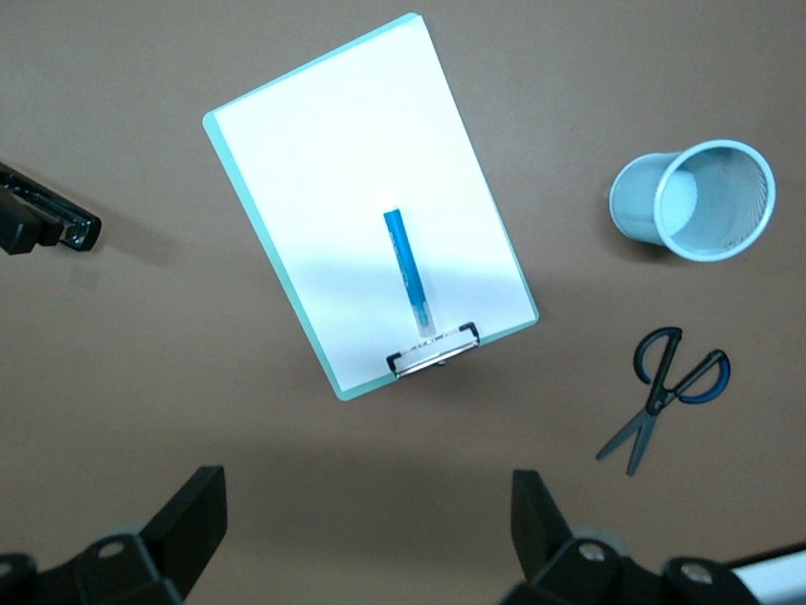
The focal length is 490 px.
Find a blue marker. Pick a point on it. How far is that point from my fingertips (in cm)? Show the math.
Where the fingertips would meet: at (373, 482), depth ≈ 16.4 cm
Blue marker: at (393, 217), depth ≈ 45.5 cm
Forward = object depth − fingertip depth = 45.5 − 16.4 = 29.1 cm
Right of the fingertips ≈ -0.1 cm
Down from the fingertips ≈ -14.1 cm
Straight-line distance = √(forward² + right² + down²) = √(29.1² + (-0.1)² + (-14.1)²) = 32.3 cm
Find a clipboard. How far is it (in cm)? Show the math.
Pixel: (357, 135)
Edge pixels: (274, 264), (477, 165)
Span in the image = √((477 − 274)² + (264 − 165)²) = 226 px
Actual span ≈ 21.9 cm
Distance = focal length × actual span / span in the image = 490 × 21.9 / 226 = 47.5 cm
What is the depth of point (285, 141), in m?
0.457
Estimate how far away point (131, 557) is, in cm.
10.4
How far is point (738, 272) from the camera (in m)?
0.468
